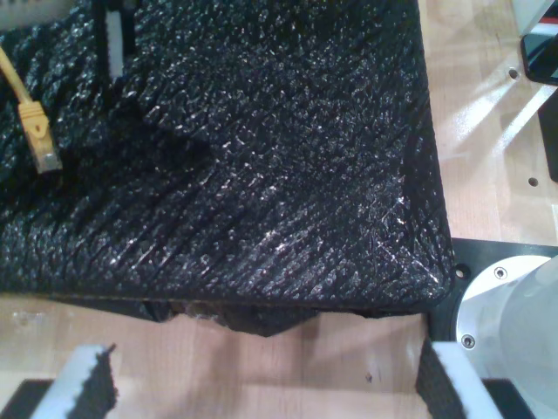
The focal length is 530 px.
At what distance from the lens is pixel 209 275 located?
0.838 ft

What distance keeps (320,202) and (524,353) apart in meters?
0.14

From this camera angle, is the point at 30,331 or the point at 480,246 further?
the point at 480,246

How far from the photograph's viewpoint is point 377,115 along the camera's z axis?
0.994 feet

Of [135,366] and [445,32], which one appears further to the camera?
[445,32]

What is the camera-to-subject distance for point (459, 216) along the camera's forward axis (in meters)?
0.38

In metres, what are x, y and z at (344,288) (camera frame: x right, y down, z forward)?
(0.032, 0.036, 0.259)

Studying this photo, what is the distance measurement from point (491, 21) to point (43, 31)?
1.177ft

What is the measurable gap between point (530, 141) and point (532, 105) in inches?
1.39

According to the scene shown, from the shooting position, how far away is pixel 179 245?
0.26 metres

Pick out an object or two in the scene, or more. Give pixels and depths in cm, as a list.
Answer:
- wooden table (488, 131): 41.6 cm

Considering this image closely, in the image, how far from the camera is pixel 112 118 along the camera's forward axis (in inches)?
11.09

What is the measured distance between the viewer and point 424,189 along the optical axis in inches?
11.28

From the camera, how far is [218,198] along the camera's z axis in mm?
270

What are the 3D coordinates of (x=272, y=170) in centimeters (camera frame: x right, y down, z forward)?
(-0.4, -2.3, 27.9)

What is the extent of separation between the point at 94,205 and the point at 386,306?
0.15m

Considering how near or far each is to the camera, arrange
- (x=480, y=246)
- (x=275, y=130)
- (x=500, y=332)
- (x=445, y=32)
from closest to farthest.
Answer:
(x=275, y=130)
(x=500, y=332)
(x=480, y=246)
(x=445, y=32)

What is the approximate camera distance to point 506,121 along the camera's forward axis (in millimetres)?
421
